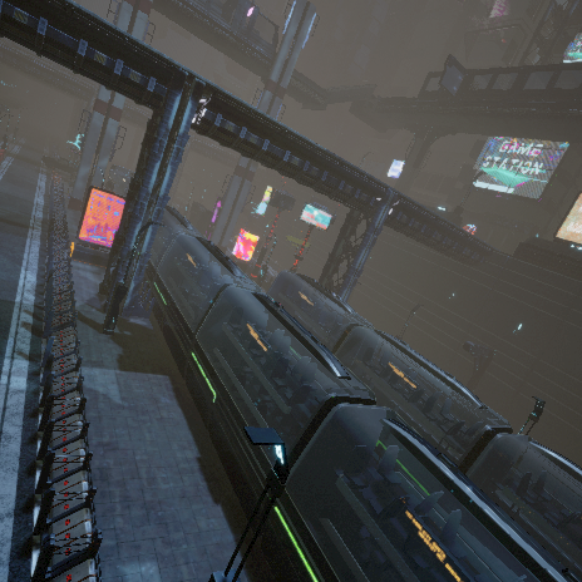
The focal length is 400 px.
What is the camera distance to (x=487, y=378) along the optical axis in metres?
30.8

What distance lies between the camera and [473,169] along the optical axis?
49.6m

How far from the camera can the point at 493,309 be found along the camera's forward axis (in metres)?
32.1

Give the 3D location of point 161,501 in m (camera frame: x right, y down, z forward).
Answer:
(-3.62, 5.91, 10.88)

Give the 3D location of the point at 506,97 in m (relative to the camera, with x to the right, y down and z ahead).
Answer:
(19.25, -17.08, 36.76)

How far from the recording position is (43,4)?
15.7 meters

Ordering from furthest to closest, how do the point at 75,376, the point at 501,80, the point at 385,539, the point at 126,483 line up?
the point at 501,80
the point at 75,376
the point at 126,483
the point at 385,539

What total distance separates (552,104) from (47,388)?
1543 inches

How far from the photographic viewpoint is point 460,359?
33.0 metres

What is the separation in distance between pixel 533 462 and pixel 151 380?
24.7 metres

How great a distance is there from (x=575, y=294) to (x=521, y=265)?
452 cm

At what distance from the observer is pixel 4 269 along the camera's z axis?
69.6 ft

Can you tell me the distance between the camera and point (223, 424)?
43.9 feet

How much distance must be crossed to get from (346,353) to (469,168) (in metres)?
40.0

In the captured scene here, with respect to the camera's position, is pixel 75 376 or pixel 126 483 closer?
pixel 126 483

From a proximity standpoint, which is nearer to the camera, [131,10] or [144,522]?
[144,522]

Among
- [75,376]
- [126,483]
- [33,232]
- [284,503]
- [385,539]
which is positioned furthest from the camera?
[33,232]

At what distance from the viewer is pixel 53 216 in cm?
3026

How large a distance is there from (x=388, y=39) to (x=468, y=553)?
87.7 metres

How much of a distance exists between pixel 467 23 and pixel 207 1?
42.9 metres

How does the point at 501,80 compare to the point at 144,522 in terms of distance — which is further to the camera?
the point at 501,80

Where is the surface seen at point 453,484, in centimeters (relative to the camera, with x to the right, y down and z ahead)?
(323, 387, 757)

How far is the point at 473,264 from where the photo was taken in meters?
33.4
